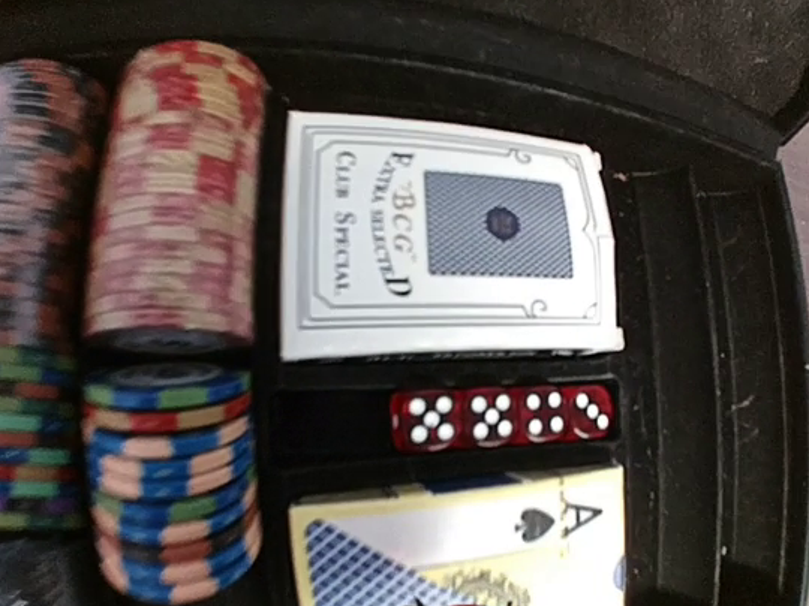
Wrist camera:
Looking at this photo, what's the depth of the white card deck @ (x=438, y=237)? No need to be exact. About 5 in from the camera.
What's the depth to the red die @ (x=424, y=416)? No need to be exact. I'd say 5 in.
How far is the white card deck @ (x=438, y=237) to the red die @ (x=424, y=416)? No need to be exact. 2 in
